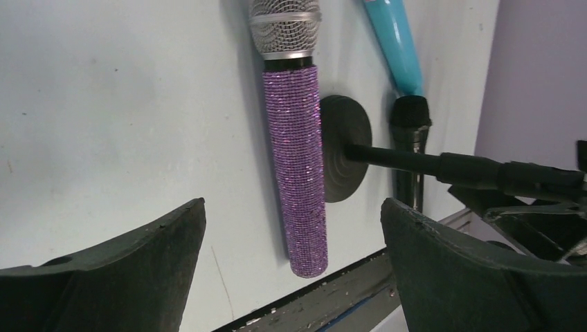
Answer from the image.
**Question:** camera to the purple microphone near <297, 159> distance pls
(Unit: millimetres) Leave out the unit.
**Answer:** 233

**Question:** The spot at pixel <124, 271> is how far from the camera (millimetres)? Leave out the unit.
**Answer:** 78

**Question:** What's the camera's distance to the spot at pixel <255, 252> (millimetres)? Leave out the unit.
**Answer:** 257

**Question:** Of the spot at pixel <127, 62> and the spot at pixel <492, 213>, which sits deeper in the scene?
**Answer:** spot at pixel <492, 213>

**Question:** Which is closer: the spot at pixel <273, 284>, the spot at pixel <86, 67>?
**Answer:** spot at pixel <86, 67>

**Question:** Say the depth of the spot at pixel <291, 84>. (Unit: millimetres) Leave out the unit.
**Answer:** 207

